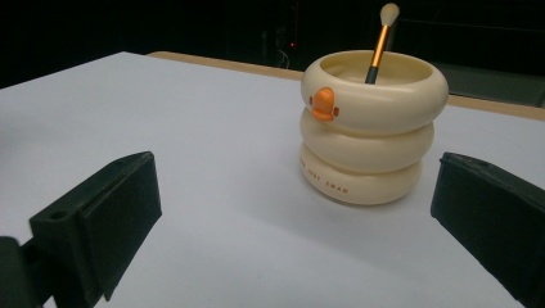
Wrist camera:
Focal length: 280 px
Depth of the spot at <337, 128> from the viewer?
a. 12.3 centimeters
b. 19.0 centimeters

b

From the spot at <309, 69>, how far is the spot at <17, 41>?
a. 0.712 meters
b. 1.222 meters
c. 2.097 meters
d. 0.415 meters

b

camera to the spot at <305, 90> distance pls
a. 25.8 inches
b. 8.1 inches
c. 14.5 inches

b

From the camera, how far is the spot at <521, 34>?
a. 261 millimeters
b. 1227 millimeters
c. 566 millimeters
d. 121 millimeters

b

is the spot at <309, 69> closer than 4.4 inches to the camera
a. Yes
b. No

b

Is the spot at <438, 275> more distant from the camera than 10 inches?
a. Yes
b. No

b

